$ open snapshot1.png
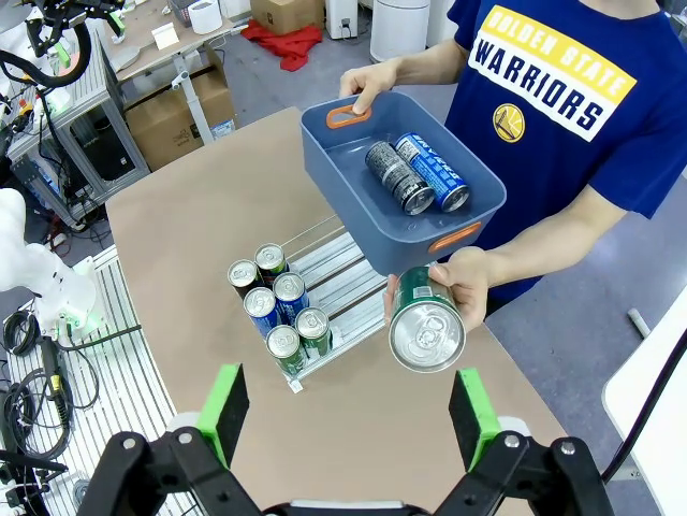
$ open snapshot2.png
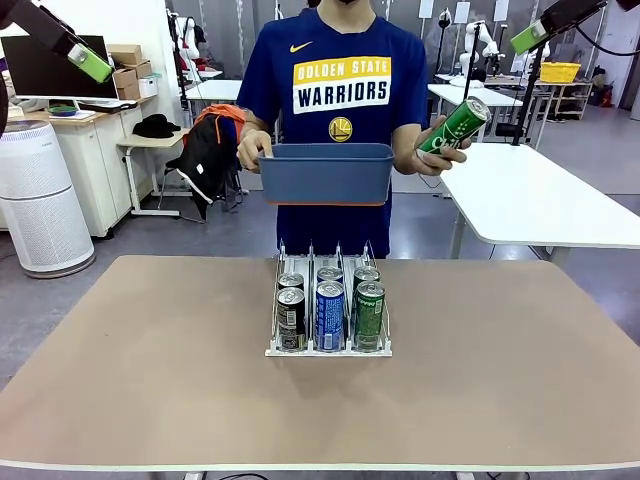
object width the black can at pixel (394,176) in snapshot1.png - 4.6 cm
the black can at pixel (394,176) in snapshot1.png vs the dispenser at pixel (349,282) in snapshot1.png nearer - the black can
